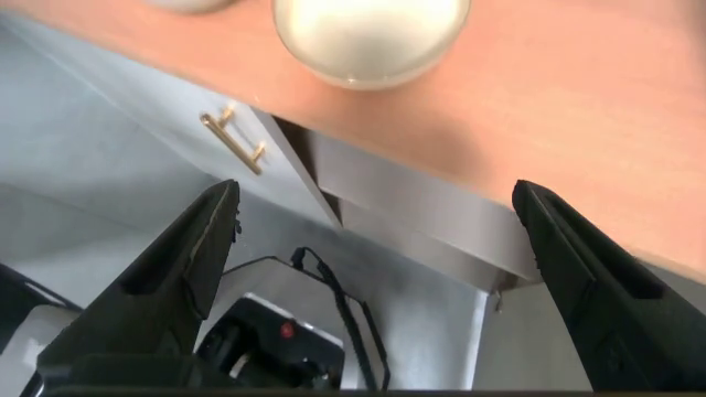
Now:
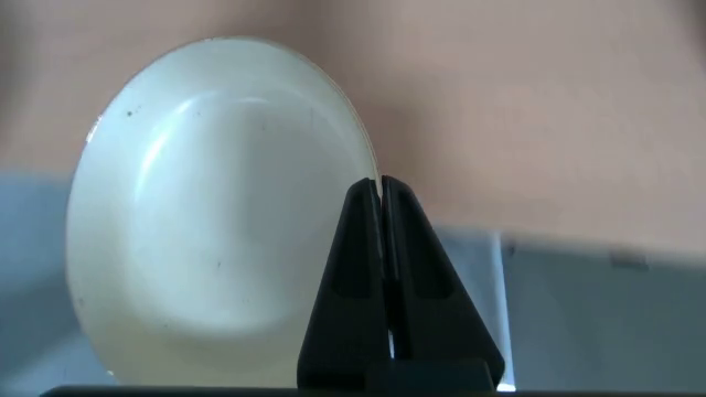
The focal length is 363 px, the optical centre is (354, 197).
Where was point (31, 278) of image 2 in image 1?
[50, 176]
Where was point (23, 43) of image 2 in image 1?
out of view
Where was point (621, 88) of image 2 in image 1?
[666, 119]
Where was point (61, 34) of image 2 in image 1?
out of view
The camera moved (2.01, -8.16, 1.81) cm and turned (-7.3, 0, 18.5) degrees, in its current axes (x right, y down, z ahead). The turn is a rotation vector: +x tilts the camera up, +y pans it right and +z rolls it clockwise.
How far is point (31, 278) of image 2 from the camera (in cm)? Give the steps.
In image 1: (50, 176)
Lens distortion: small
Without the rotation = (50, 176) rotated by (7.3, 0, -18.5) degrees = (52, 228)
Shift in y = 228 − 278 = -50 px
Pixels from centre = 228 − 197 = 31 px
Depth = (focal length × move down − pixels from centre × move ahead) / shift = (363 × (-8.16) − 31 × 1.81) / (-50) = (-2962.08 − 56.11) / (-50) = -3018.19 / (-50) = 60.4 cm
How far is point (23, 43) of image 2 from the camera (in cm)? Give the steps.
In image 1: out of view, so can't triangulate
Depth ≈ 30.8 cm
